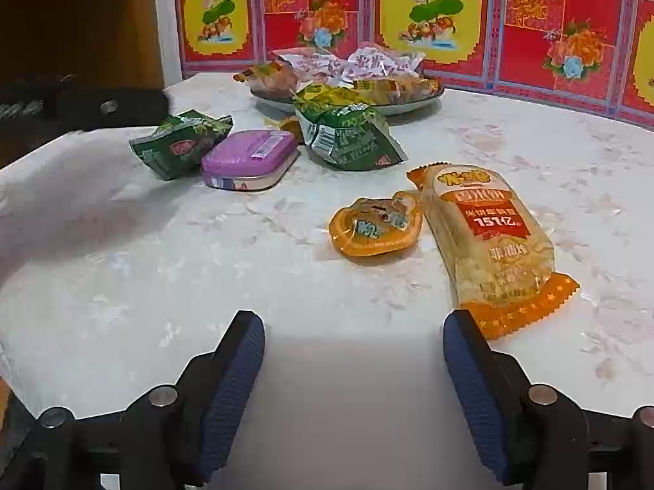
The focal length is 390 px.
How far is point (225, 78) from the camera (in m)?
0.47
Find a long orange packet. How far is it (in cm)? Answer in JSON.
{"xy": [490, 248], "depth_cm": 13.4}
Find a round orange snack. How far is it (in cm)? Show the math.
Position in the image: (374, 226)
Opposite edges: (329, 234), (422, 218)
Span in pixels = sqrt((422 - 329)^2 + (234 - 218)^2) = 94 px
Real span ≈ 3.9 cm
Distance from the camera = focal length * real span / span in pixels = 390 * 3.9 / 94 = 16.2 cm
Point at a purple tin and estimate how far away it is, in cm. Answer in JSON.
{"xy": [249, 158], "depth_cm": 20.7}
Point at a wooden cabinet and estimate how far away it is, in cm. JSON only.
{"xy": [72, 11], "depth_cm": 48.8}
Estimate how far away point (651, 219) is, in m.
0.18
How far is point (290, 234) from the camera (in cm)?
17.8
